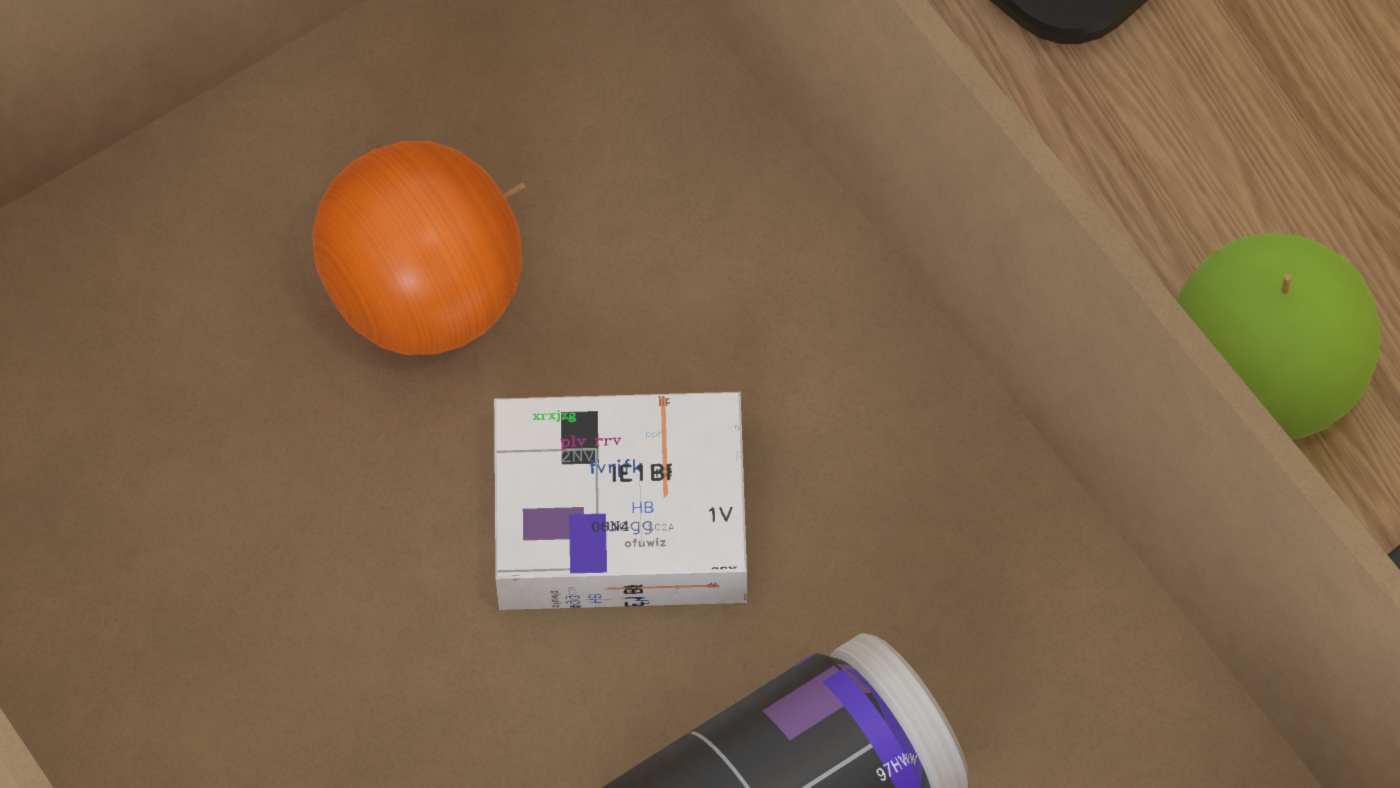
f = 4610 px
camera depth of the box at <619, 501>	1.63m.
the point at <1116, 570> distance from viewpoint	1.65m.
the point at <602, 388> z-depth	1.68m.
